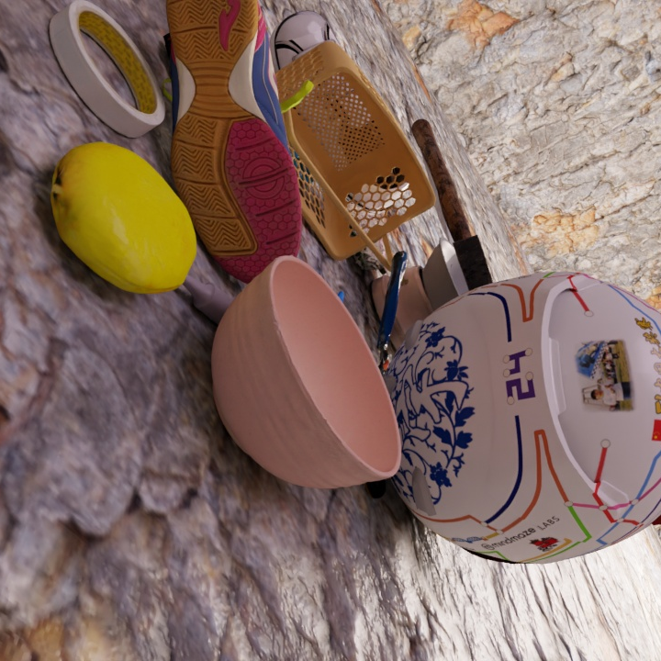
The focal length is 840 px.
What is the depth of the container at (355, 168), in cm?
80.5
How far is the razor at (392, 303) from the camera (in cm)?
79.9
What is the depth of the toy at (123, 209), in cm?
46.6
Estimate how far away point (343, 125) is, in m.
0.905
